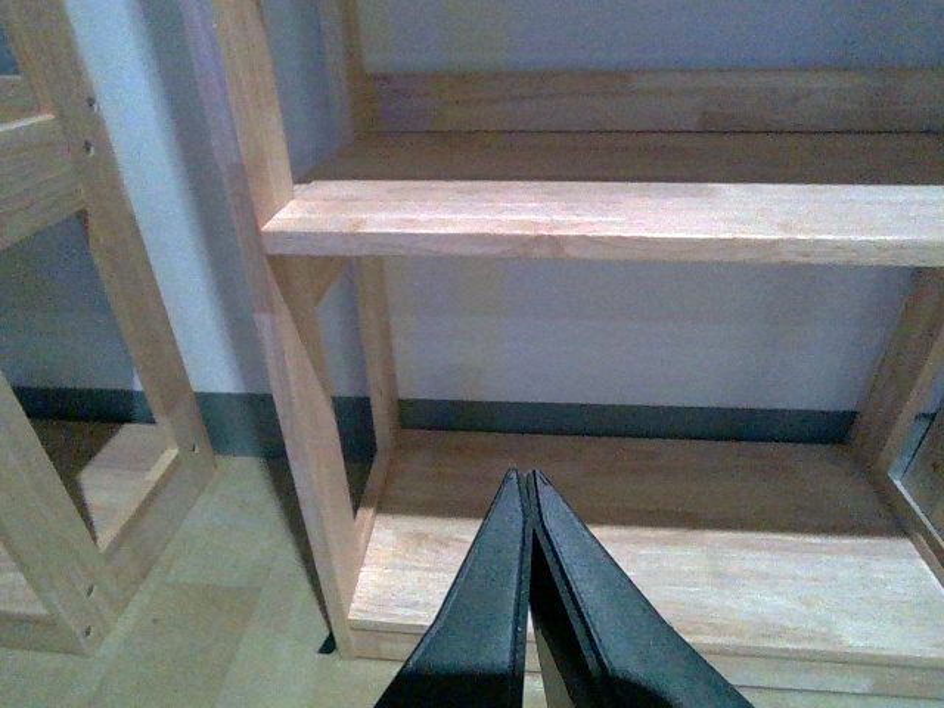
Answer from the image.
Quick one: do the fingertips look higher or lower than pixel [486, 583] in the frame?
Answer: higher
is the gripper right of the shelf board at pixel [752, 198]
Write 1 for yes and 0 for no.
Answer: 0
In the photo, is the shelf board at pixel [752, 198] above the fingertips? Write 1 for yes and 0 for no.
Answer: 1
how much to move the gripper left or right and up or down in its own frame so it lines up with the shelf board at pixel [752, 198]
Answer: 18.2 cm right, 3.4 cm down
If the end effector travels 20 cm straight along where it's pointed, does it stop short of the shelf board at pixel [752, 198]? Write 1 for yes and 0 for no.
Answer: 1
